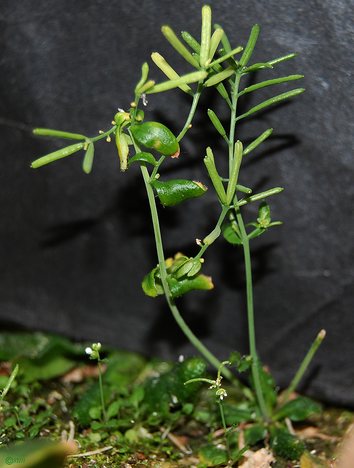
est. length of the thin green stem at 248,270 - 2.4 inches
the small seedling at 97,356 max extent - 0.5 inches
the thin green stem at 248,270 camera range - 4.0 inches
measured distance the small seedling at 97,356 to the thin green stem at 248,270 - 1.2 inches
